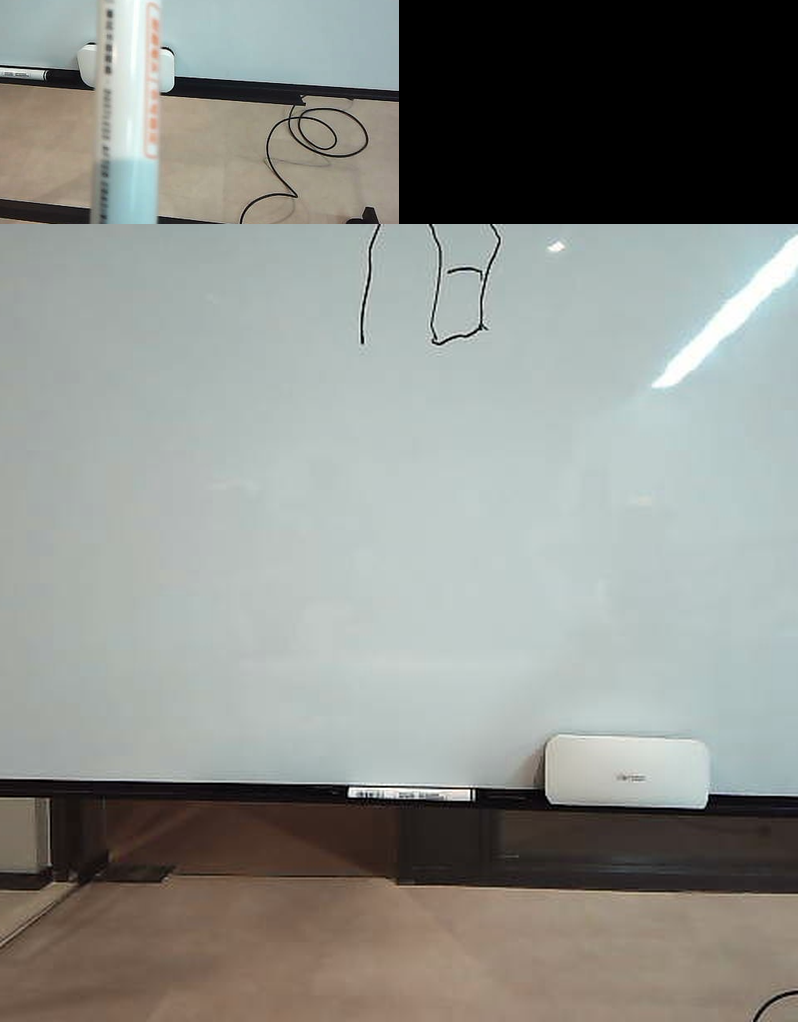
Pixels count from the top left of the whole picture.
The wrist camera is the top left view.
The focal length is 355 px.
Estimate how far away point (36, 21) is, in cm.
47.6
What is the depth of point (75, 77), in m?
0.50
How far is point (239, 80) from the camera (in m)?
0.47
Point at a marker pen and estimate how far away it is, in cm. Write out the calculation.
Pixel: (129, 81)
Opposite edges: (95, 89), (159, 89)
Size in pixels = 159 − 95 = 64 px
Physical size ≈ 1.4 cm
Distance = focal length × physical size ÷ size in pixels = 355 × 1.4 ÷ 64 = 7.8 cm
